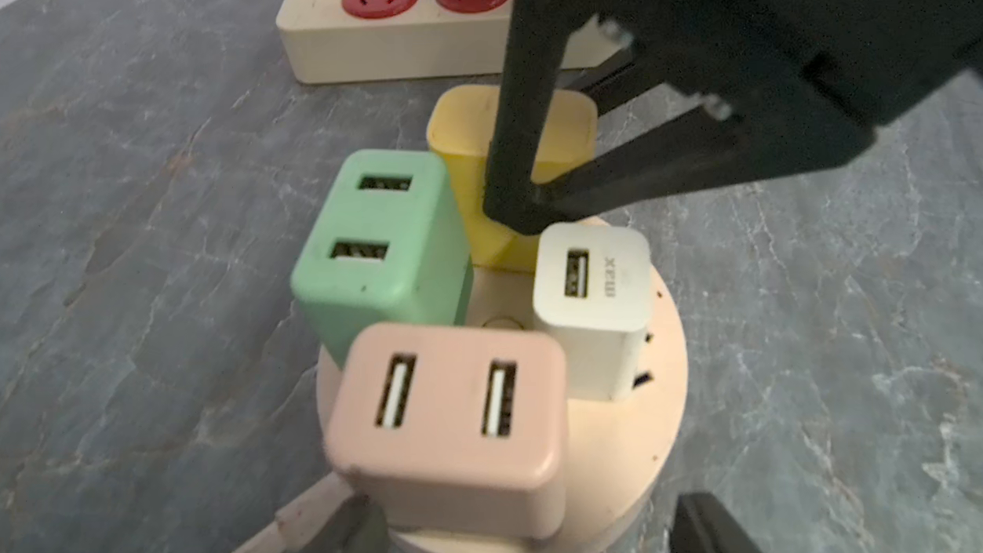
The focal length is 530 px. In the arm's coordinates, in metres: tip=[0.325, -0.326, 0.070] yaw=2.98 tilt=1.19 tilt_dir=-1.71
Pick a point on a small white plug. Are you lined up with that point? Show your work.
Small white plug: at (593, 286)
Going straight down, the gripper lands at: (519, 522)
Gap right in the image ≈ 0.016 m
Gap up in the image ≈ 0.038 m
Image right, in the arm's axes = (cos(yaw), sin(yaw)) = (cos(2.98), sin(2.98)) = (-0.987, 0.161)
Image up, in the arm's axes = (-sin(yaw), cos(yaw)) = (-0.161, -0.987)
Move = gap right × image right + gap up × image up = 0.016 × (-0.987, 0.161) + 0.038 × (-0.161, -0.987) = (-0.022, -0.035) m
New position = tip + move = (0.325, -0.326) + (-0.022, -0.035) = (0.303, -0.361) m
Length of the move = √((-0.022)² + (-0.035)²) = 0.041 m
Lined up (within 0.02 m)? 0.041 ≥ 0.02, so no
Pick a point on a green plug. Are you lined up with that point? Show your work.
Green plug: at (384, 260)
Going straight down, the gripper lands at: (519, 522)
Gap right in the image ≈ -0.024 m
Gap up in the image ≈ 0.037 m
Image right, in the arm's axes = (cos(yaw), sin(yaw)) = (cos(2.98), sin(2.98)) = (-0.987, 0.161)
Image up, in the arm's axes = (-sin(yaw), cos(yaw)) = (-0.161, -0.987)
Move = gap right × image right + gap up × image up = -0.024 × (-0.987, 0.161) + 0.037 × (-0.161, -0.987) = (0.018, -0.040) m
New position = tip + move = (0.325, -0.326) + (0.018, -0.040) = (0.343, -0.366) m
Length of the move = √(0.018² + (-0.040)²) = 0.044 m
Lined up (within 0.02 m)? 0.044 ≥ 0.02, so no
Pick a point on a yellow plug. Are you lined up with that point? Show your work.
Yellow plug: at (462, 120)
Going straight down, the gripper lands at: (519, 522)
Gap right in the image ≈ -0.011 m
Gap up in the image ≈ 0.076 m
Image right, in the arm's axes = (cos(yaw), sin(yaw)) = (cos(2.98), sin(2.98)) = (-0.987, 0.161)
Image up, in the arm's axes = (-sin(yaw), cos(yaw)) = (-0.161, -0.987)
Move = gap right × image right + gap up × image up = -0.011 × (-0.987, 0.161) + 0.076 × (-0.161, -0.987) = (-0.001, -0.077) m
New position = tip + move = (0.325, -0.326) + (-0.001, -0.077) = (0.324, -0.403) m
Length of the move = √((-0.001)² + (-0.077)²) = 0.077 m
Lined up (within 0.02 m)? 0.077 ≥ 0.02, so no
